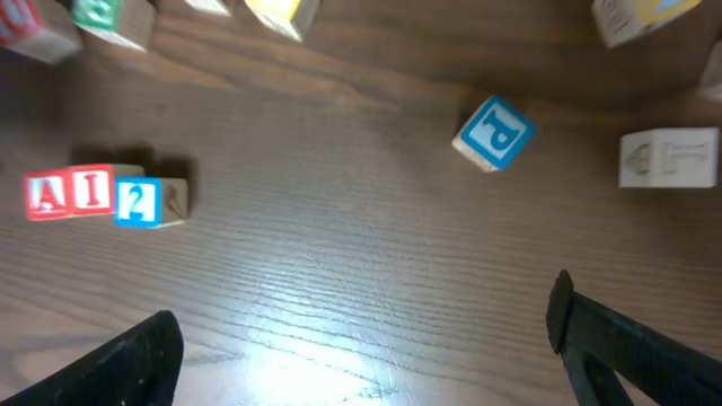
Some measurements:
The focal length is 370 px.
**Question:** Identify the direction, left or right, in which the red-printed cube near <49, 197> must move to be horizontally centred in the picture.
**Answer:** right

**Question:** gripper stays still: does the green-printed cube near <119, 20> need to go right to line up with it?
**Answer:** yes

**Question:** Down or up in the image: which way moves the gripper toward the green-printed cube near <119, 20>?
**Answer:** up

